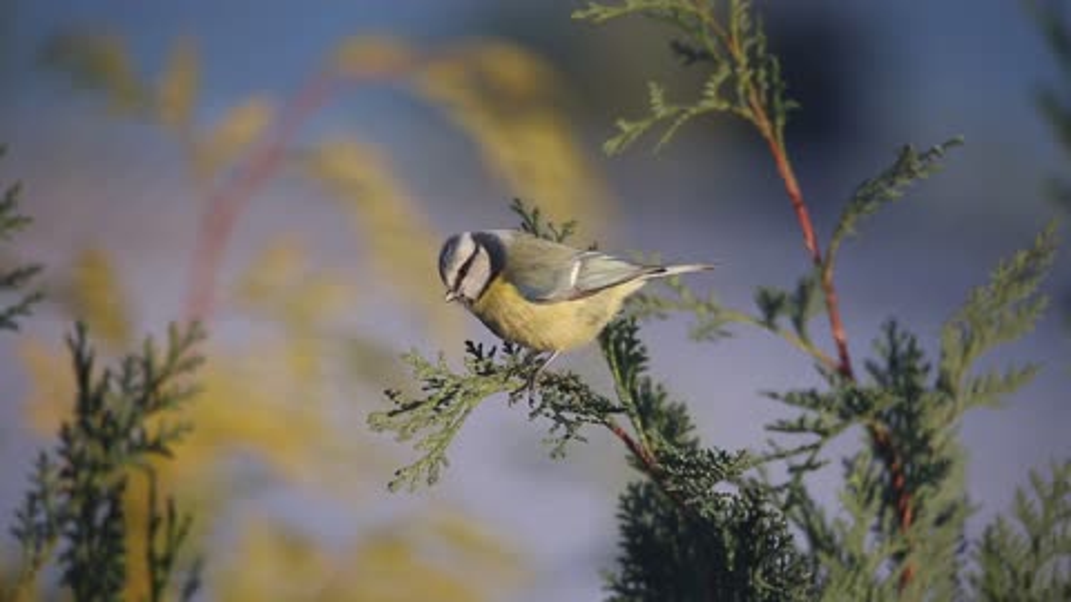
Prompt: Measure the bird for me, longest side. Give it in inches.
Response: 4.4

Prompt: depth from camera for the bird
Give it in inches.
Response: 29.6

